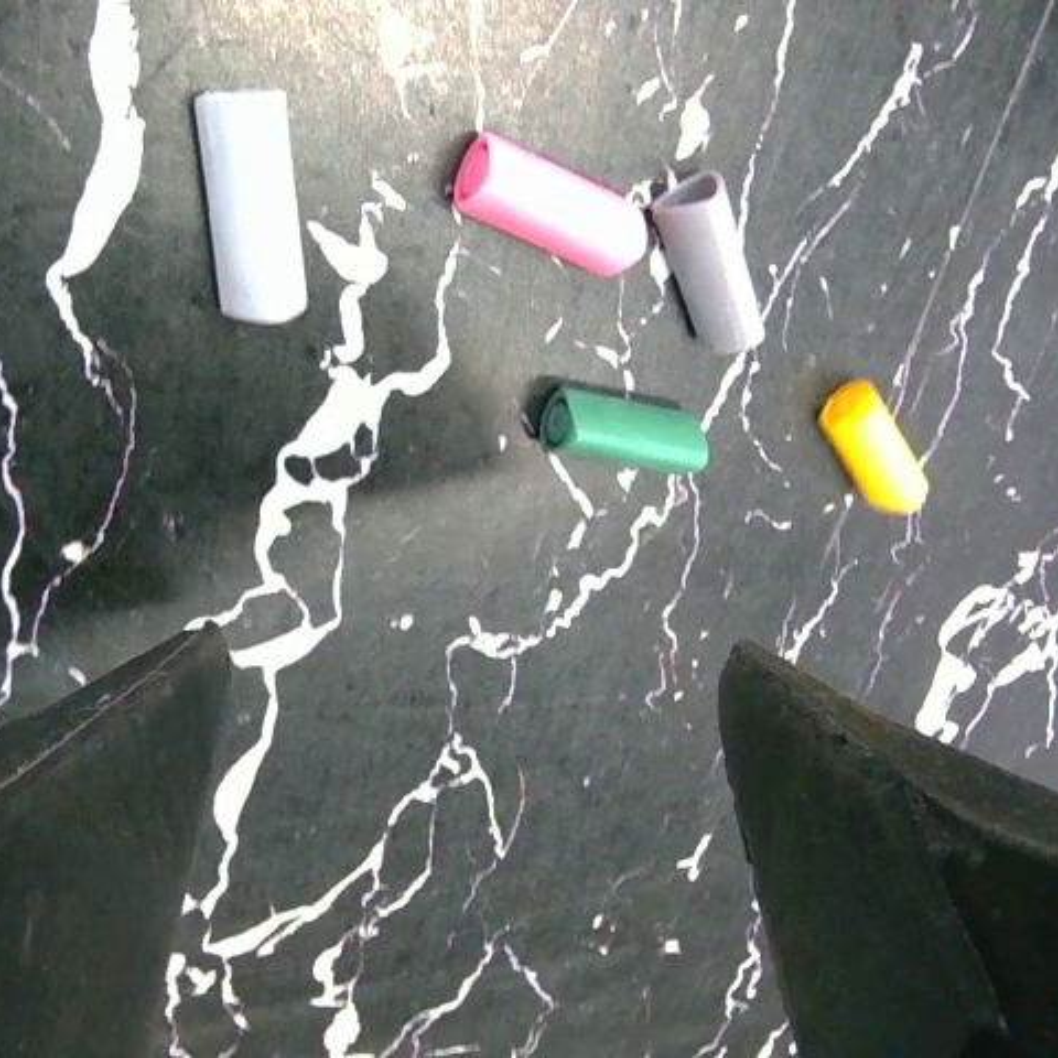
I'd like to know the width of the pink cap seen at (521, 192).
0.012 m.
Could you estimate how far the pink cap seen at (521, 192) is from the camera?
0.145 m.
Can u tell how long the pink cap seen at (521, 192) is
0.032 m.
